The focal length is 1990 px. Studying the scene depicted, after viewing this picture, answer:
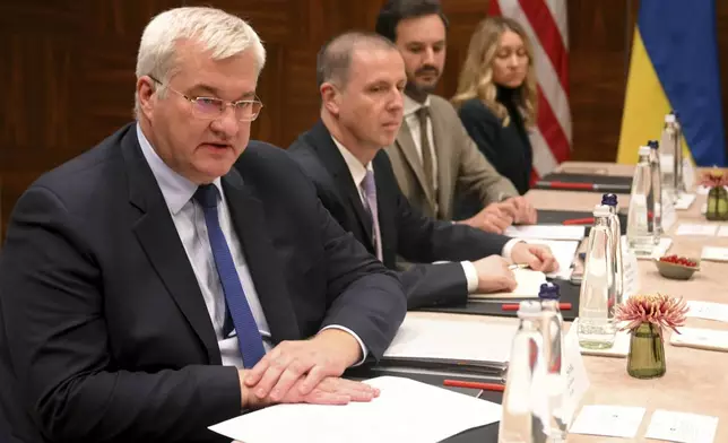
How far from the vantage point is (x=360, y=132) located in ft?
18.7

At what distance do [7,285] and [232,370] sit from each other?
41 cm

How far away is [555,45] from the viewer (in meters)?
11.3

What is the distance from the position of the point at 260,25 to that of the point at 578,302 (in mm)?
8554

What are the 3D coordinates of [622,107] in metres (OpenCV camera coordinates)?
(1.59, -0.70, 12.23)

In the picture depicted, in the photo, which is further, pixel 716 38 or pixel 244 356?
pixel 716 38

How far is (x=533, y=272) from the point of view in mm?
5157

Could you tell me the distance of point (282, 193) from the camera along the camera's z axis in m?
4.31

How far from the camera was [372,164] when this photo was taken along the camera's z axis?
625 cm

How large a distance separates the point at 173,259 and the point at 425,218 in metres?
2.73

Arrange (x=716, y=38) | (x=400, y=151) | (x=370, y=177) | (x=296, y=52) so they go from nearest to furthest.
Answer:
(x=370, y=177) < (x=400, y=151) < (x=716, y=38) < (x=296, y=52)

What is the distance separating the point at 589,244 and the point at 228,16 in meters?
0.85

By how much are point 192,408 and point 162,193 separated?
1.92 feet

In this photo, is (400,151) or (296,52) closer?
(400,151)

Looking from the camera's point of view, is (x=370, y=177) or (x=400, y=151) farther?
(x=400, y=151)

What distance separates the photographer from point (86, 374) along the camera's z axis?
3289 millimetres

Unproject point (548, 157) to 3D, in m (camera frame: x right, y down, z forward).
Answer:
(1.05, -0.36, 11.31)

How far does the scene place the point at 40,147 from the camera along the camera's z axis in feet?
40.8

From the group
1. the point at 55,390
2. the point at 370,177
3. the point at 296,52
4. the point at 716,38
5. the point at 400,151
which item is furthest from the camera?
the point at 296,52

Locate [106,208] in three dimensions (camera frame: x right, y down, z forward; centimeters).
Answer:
(-46, -2, 353)

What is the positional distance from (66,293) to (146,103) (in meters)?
0.57

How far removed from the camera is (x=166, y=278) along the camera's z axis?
3.56 m

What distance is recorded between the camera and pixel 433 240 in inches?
243
